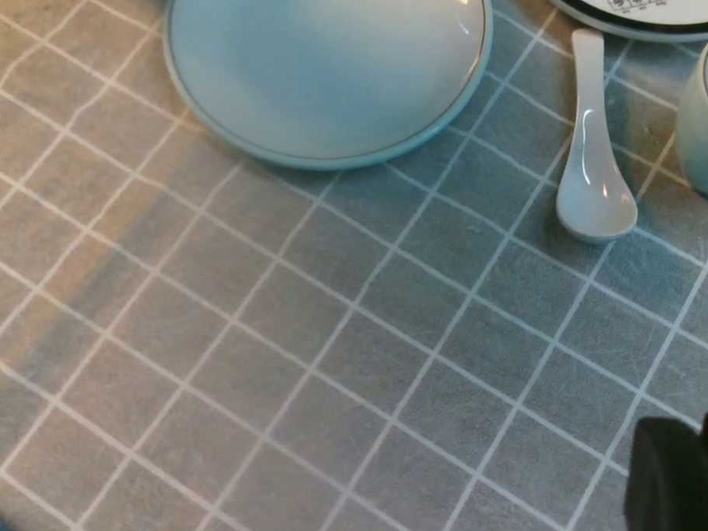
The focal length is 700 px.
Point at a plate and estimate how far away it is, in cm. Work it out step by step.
Location: (324, 77)
Edge pixels: (174, 81), (478, 81)
Apparent size = 478 - 174 = 304 px
Physical size ≈ 16.3 cm
Distance = focal length · physical size / apparent size = 700 · 16.3 / 304 = 37.5 cm
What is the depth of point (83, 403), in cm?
34.4
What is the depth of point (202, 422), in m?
0.342
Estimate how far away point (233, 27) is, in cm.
40.1
